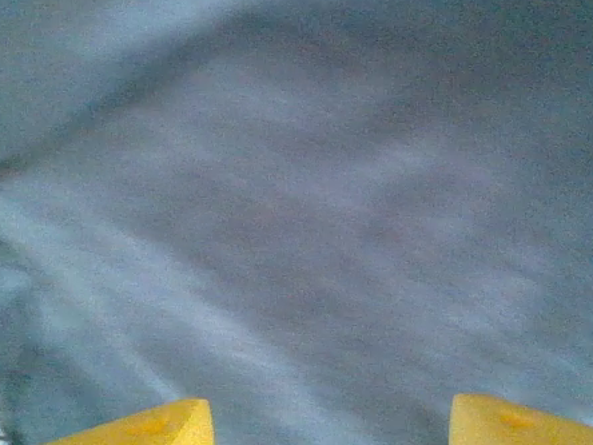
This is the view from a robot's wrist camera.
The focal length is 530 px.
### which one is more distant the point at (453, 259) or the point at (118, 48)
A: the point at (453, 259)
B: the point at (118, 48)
B

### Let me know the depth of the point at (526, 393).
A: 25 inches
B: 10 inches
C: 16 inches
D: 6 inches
D

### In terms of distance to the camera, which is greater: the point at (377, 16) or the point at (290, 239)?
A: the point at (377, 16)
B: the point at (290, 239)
B

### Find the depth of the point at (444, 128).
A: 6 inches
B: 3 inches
A

